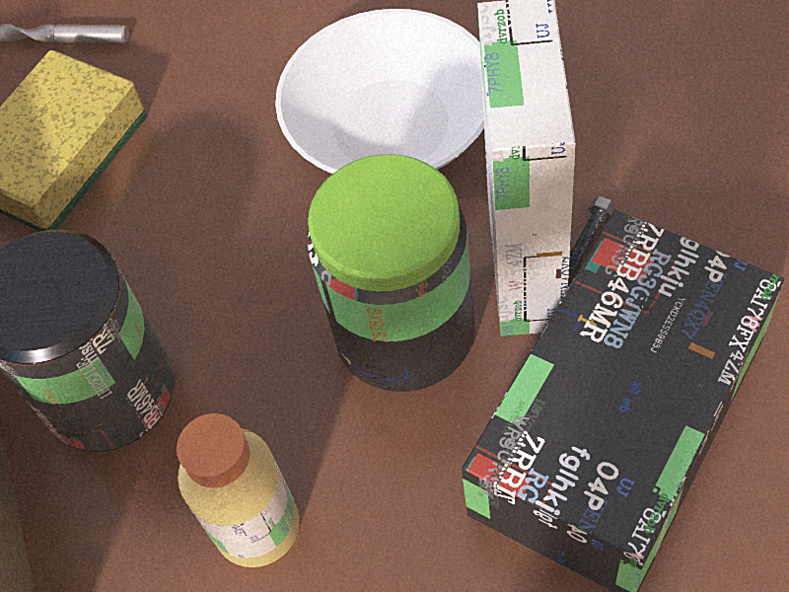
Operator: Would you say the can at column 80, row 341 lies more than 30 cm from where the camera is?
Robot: yes
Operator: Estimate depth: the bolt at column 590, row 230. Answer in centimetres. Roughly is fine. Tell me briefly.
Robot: Around 66 cm.
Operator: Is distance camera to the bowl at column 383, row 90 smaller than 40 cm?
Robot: no
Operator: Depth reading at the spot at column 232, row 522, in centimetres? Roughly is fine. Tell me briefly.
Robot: The camera is 54 cm from the spot at column 232, row 522.
